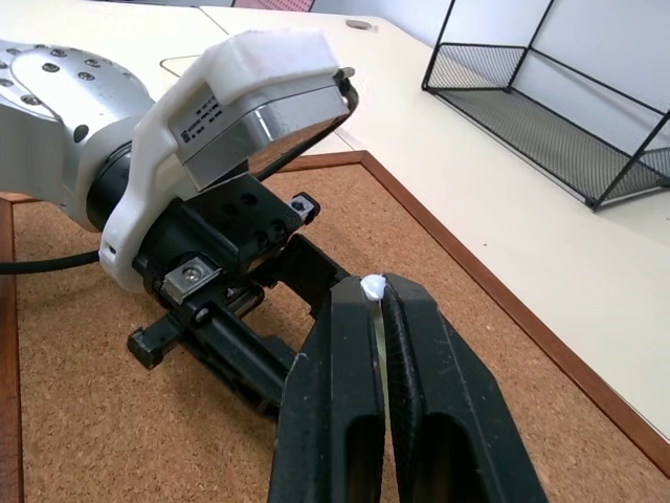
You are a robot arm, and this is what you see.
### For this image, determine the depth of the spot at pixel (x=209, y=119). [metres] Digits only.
0.104

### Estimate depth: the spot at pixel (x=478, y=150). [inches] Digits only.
18.4

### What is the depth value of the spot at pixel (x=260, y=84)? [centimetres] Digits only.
9.8

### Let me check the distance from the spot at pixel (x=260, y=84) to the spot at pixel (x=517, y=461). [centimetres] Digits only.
9.1

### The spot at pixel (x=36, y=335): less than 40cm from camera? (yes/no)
yes

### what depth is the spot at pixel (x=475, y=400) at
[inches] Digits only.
2.4

